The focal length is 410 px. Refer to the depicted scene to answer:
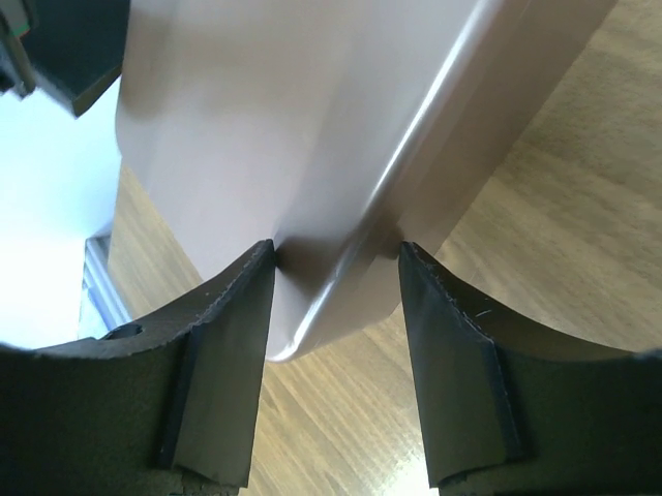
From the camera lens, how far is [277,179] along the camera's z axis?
0.480 ft

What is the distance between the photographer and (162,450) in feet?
0.21

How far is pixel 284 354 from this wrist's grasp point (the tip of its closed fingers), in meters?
0.03

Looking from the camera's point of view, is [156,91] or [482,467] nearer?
[482,467]

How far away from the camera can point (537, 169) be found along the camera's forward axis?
0.15 meters

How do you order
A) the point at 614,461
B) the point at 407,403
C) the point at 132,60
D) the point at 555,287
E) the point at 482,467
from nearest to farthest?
the point at 614,461
the point at 482,467
the point at 555,287
the point at 407,403
the point at 132,60

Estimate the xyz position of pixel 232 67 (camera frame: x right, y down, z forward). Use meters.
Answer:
(-0.041, -0.073, 0.159)

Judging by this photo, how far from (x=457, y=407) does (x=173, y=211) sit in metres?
0.17

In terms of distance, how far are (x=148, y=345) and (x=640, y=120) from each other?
15.2cm

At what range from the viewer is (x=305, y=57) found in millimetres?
132

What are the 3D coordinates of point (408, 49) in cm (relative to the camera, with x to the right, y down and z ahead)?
(1.9, -5.4, 10.7)

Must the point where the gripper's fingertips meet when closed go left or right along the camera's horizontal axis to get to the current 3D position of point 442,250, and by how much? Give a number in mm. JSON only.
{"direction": "right", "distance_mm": 48}

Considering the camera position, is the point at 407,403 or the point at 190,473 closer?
the point at 190,473

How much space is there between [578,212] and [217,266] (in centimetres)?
14.3

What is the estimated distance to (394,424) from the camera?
19.6 cm

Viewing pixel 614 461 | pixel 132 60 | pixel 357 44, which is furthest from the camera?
pixel 132 60

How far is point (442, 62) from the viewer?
0.333ft

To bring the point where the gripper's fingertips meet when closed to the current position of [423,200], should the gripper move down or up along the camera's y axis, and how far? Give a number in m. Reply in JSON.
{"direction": "up", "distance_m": 0.033}

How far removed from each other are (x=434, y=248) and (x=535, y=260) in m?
0.04

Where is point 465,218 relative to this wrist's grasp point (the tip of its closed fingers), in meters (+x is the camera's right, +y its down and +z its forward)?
(0.055, -0.030, 0.018)

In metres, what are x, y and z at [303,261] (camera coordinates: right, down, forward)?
(-0.011, 0.004, 0.140)

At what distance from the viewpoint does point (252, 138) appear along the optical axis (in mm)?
154

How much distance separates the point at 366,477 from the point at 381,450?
2.1 cm

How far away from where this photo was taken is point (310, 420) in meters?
0.24

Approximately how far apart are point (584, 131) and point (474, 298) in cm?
8.6

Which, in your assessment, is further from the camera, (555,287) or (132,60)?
(132,60)

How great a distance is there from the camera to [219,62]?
0.17 m
